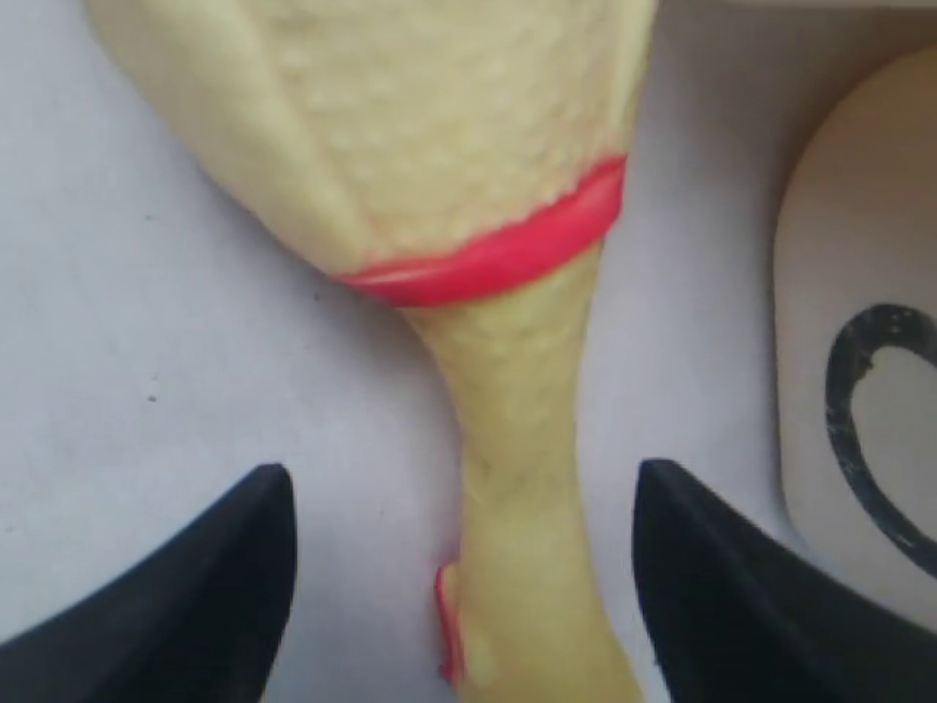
Q1. In a straight line, how far is the long chicken at (x=483, y=176) from the fingertips?
a. 26 mm b. 271 mm c. 57 mm d. 124 mm
A1. c.

